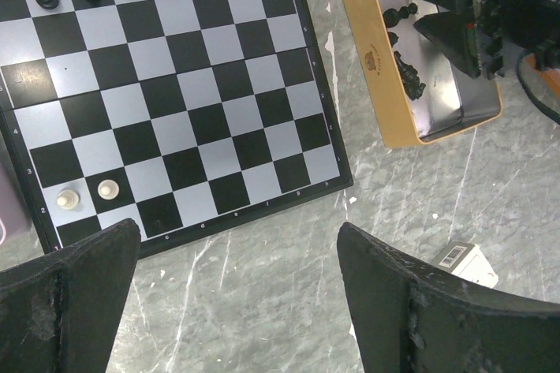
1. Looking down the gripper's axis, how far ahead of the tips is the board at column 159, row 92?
About 161 millimetres.
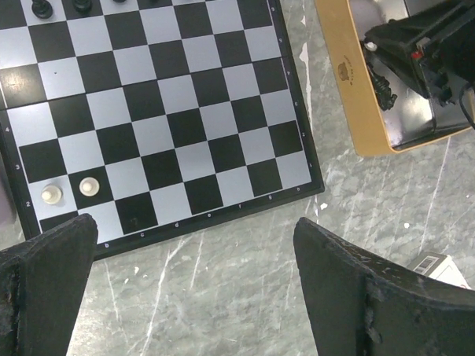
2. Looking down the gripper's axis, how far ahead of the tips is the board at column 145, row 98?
About 169 millimetres.
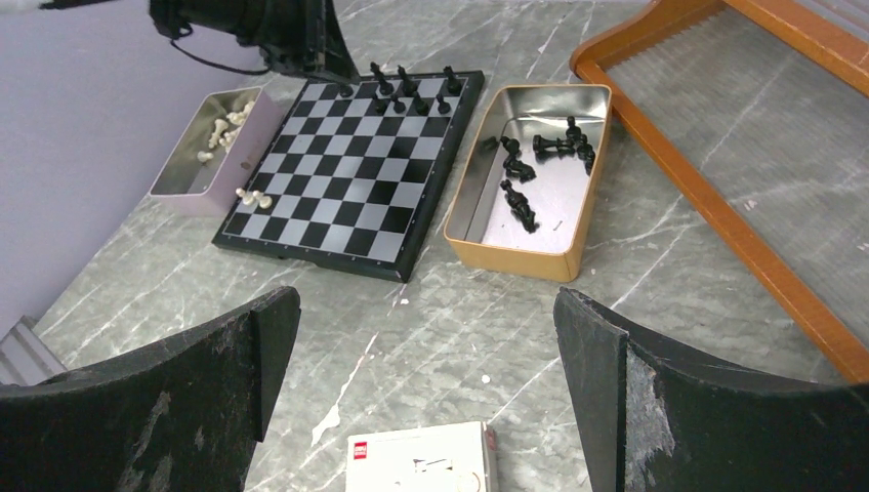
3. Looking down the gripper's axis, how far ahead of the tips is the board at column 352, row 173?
About 321 millimetres.
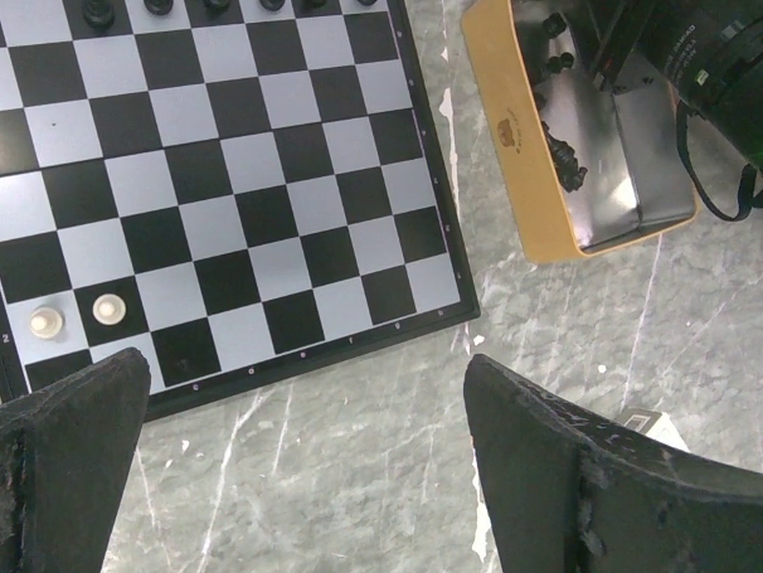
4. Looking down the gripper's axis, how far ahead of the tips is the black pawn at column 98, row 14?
About 218 millimetres.
